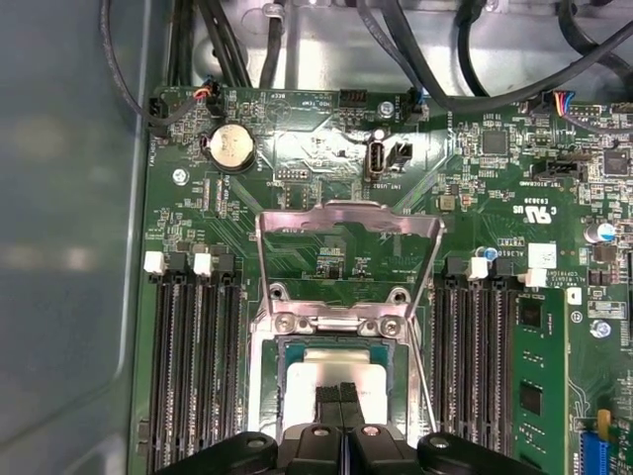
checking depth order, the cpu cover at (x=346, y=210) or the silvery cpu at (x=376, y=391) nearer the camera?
cpu cover

